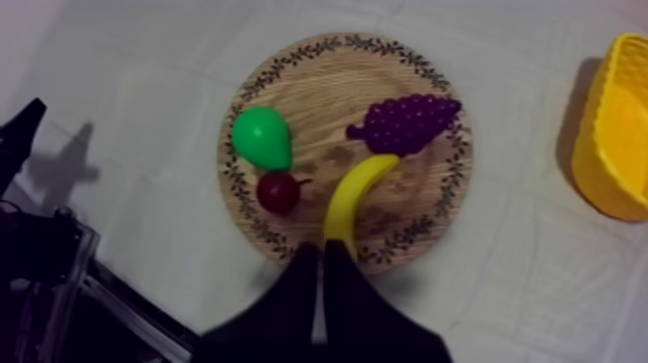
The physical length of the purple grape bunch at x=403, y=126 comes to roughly 0.124 m.
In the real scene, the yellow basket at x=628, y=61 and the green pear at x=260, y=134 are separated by 0.487 m, point to point.
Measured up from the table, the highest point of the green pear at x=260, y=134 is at 0.059 m.
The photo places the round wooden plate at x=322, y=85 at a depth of 0.460 m.
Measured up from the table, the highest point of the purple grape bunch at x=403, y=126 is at 0.052 m.
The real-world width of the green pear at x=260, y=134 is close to 0.064 m.
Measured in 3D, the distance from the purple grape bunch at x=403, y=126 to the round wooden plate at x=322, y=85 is 0.129 m.
